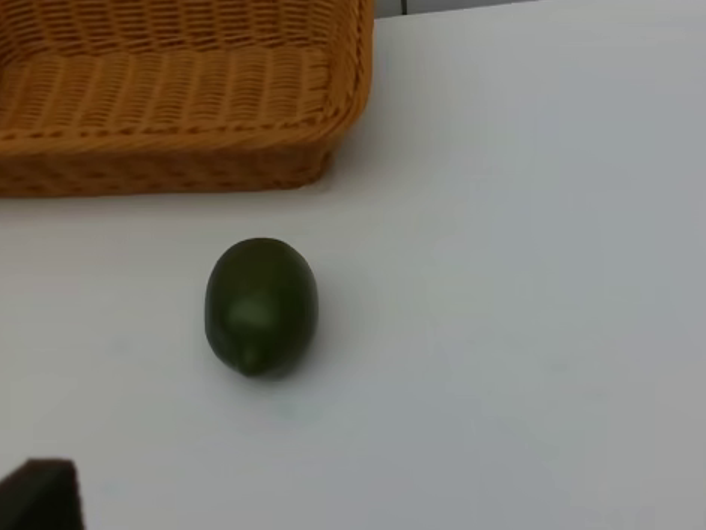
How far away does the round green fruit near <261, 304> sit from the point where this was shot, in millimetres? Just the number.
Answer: 416
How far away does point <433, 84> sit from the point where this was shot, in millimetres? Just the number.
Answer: 599
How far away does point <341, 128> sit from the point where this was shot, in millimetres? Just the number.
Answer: 482
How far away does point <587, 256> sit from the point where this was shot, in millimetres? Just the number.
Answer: 483
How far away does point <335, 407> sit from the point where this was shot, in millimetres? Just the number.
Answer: 433
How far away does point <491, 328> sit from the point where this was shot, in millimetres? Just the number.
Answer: 456
